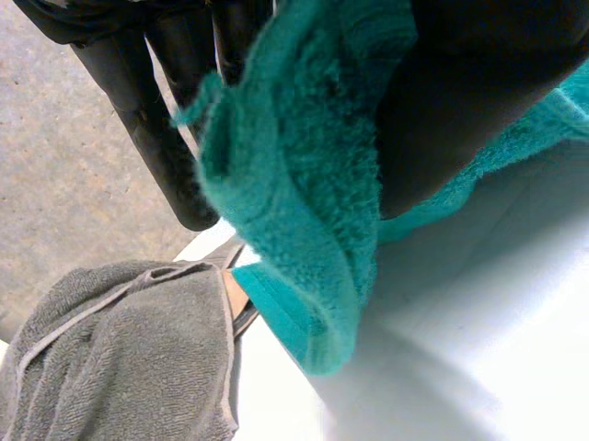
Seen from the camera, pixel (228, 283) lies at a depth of 0.38 meters.
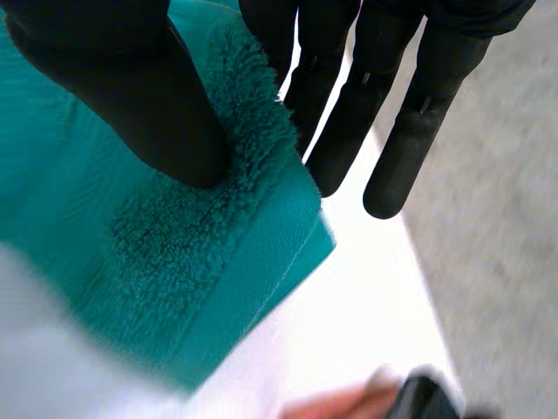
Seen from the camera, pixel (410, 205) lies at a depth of 0.56 meters.
